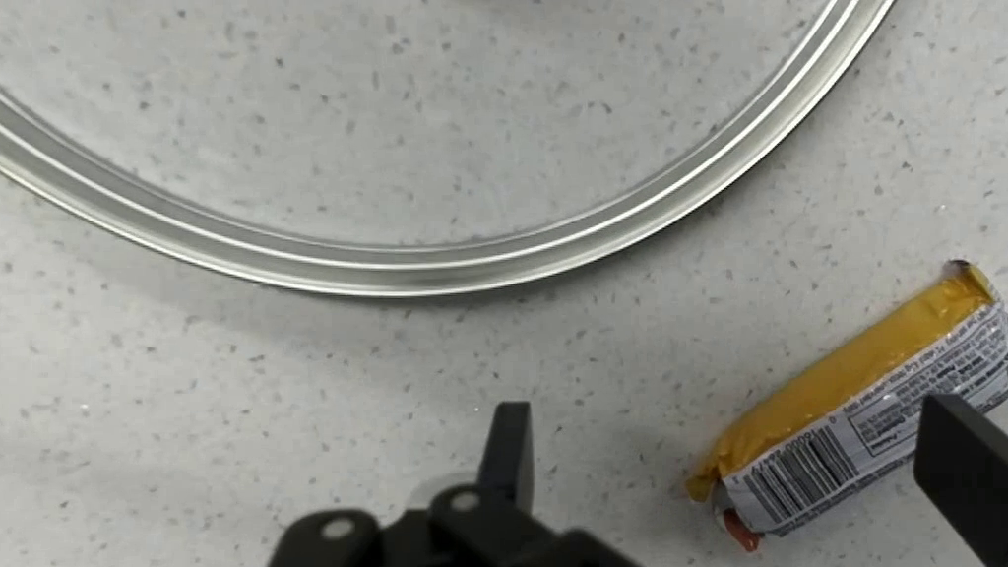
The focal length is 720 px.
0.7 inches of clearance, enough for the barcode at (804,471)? no
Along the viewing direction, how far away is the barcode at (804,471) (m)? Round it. 0.24
